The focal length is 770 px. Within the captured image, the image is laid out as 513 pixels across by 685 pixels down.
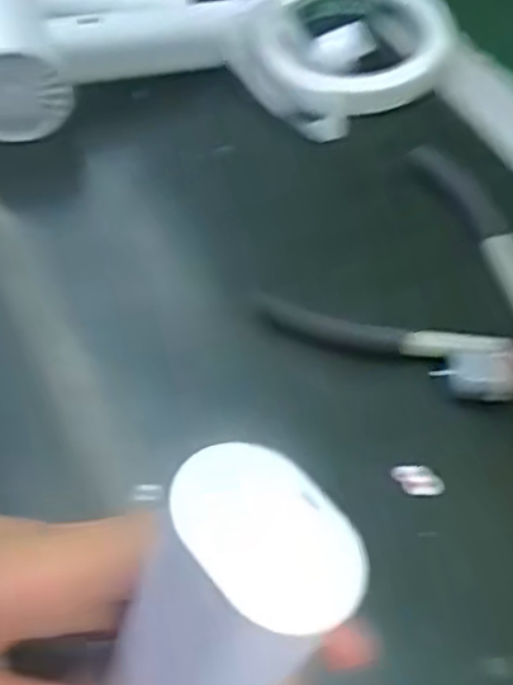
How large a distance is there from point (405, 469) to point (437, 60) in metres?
0.23

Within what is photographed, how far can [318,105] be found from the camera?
0.41 meters

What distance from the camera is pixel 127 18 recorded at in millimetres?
399

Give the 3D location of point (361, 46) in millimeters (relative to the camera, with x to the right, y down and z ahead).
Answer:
(56, -158, 426)

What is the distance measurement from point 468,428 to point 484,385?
0.061 ft

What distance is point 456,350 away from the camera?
12.62 inches

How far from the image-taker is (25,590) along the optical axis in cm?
16.4

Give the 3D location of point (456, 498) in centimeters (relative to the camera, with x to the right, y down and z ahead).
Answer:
(7.6, 6.0, 29.4)

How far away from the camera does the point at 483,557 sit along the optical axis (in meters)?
0.28

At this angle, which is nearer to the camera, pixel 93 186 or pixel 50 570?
pixel 50 570

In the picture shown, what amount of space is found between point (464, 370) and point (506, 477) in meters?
0.05

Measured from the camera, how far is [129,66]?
16.29 inches

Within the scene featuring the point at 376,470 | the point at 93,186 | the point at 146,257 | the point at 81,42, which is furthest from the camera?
the point at 146,257

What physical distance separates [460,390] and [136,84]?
23.9 centimetres

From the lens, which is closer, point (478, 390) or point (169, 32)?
point (478, 390)

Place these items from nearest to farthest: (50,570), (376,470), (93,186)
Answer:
(50,570) → (376,470) → (93,186)

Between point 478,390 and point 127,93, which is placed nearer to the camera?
point 478,390

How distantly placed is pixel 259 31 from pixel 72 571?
0.33 meters

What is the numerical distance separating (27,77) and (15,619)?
27.7 cm

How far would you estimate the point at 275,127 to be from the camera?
407 millimetres

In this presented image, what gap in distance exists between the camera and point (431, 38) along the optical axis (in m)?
0.42

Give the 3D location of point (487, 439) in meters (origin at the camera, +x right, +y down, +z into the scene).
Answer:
(0.091, 0.039, 0.305)

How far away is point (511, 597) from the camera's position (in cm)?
27.5
